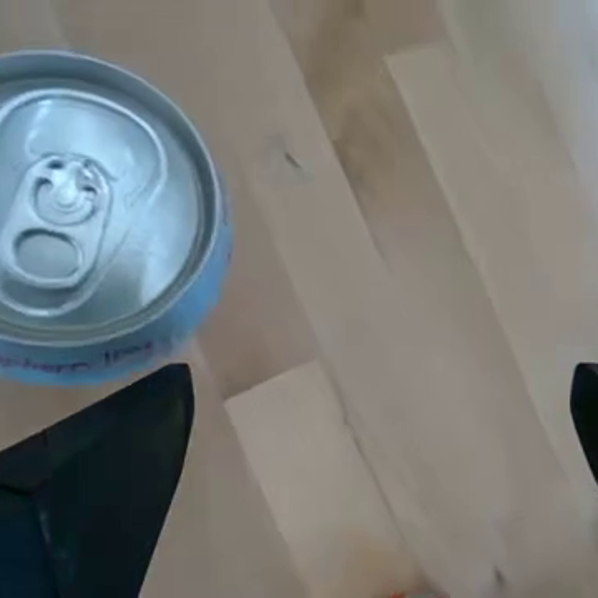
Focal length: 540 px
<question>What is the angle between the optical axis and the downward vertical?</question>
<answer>About 19°</answer>
